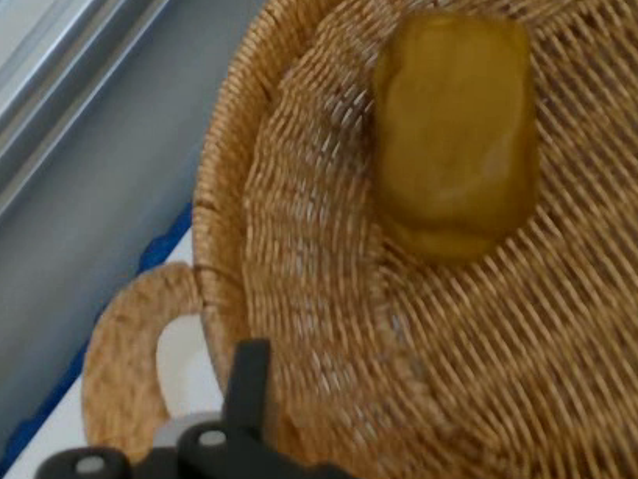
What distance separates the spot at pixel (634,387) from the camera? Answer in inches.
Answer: 12.6 inches
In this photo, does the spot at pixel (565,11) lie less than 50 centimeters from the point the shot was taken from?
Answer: yep
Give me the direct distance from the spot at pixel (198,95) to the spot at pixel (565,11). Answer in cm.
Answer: 31.3 centimeters
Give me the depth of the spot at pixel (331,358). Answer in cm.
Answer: 33.6 centimeters
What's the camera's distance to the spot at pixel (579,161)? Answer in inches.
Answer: 13.5 inches
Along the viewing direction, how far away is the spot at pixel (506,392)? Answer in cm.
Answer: 33.1 centimeters
